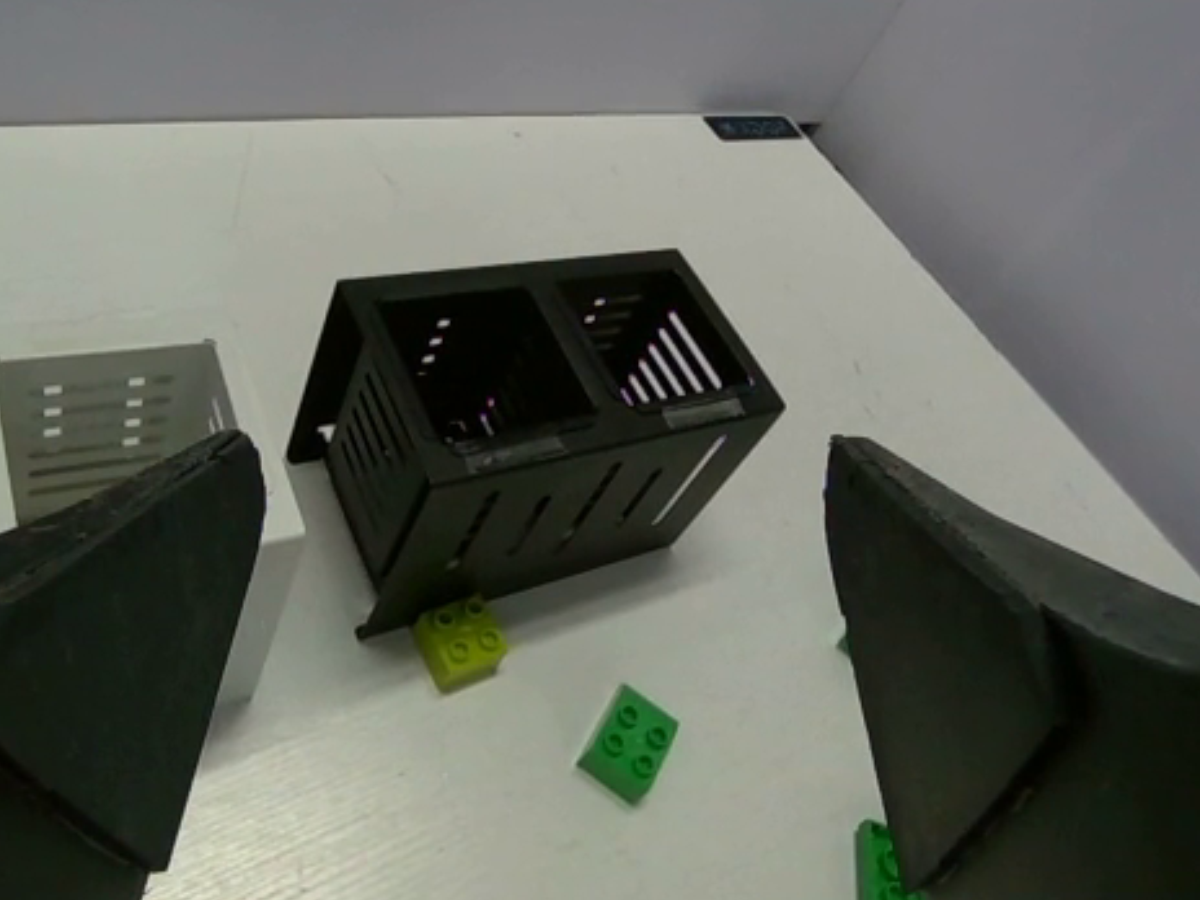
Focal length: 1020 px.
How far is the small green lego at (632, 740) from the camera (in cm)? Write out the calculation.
Actual size ~ 4.2 cm
Edges: (606, 787), (653, 706)
Size in pixels = sqrt((653 - 606)**2 + (787 - 706)**2) = 94 px
Distance = focal length * actual size / size in pixels = 1020 * 4.2 / 94 = 45.6 cm
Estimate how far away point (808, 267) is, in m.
0.811
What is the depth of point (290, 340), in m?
0.567
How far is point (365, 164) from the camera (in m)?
0.691
